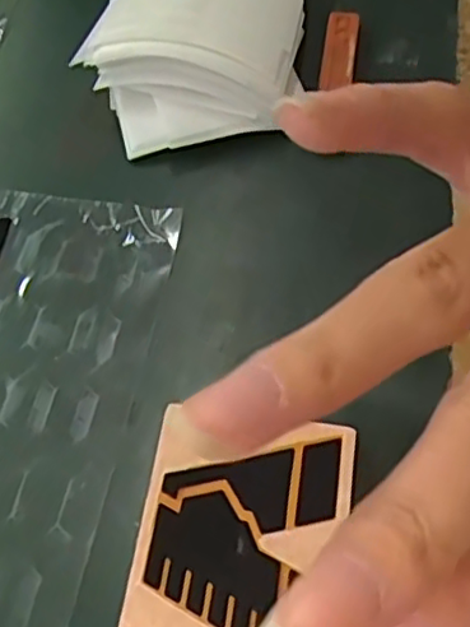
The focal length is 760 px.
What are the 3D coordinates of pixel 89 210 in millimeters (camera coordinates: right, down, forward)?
(-51, -36, 265)

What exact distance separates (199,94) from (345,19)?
0.245ft

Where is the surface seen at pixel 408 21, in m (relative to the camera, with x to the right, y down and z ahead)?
(0.071, -0.120, 0.304)

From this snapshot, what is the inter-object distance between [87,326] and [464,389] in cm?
14.8

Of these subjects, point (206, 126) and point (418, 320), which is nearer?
point (418, 320)

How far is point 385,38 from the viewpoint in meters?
0.301

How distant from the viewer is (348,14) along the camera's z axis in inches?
11.64

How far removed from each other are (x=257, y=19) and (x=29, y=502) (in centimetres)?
18.7

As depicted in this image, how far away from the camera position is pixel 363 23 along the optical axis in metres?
0.298

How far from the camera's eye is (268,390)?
0.110 m

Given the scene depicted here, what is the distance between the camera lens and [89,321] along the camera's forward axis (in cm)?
24.4

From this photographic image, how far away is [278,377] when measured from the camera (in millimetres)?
112

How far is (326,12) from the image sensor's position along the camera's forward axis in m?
0.302

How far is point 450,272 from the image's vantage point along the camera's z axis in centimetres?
12.5

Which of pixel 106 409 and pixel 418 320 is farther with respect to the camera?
pixel 106 409

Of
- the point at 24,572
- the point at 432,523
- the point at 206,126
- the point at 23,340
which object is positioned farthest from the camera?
the point at 206,126

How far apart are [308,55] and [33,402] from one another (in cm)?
16.7

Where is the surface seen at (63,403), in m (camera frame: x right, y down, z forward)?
(-0.051, 0.027, 0.232)

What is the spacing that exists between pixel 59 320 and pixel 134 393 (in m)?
0.036

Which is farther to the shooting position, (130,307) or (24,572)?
(130,307)

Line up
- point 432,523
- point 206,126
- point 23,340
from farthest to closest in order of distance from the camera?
point 206,126 → point 23,340 → point 432,523

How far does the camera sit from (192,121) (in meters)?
0.271
